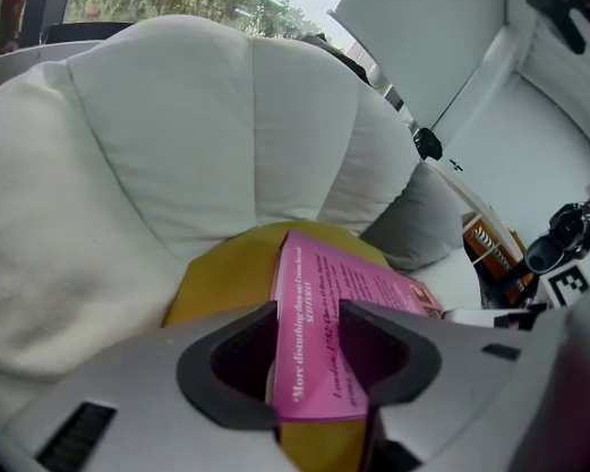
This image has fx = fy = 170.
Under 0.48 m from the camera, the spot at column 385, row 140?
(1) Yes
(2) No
1
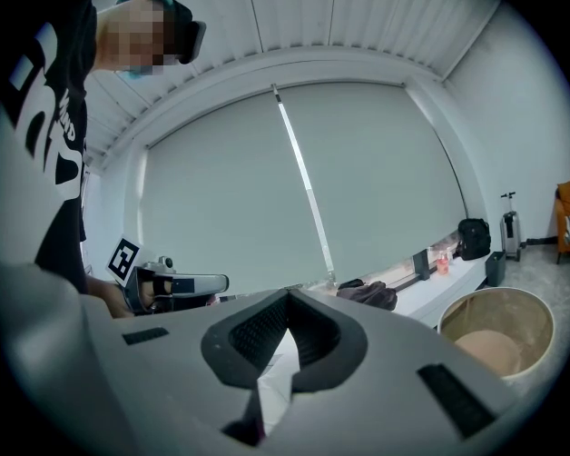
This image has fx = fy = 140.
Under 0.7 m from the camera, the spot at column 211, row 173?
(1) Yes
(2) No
2
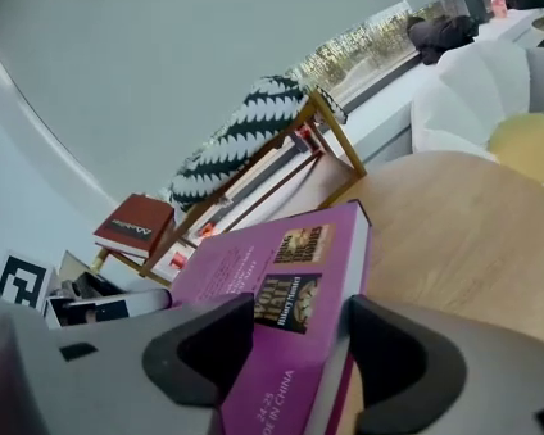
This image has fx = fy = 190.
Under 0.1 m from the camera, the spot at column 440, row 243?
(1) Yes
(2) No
2
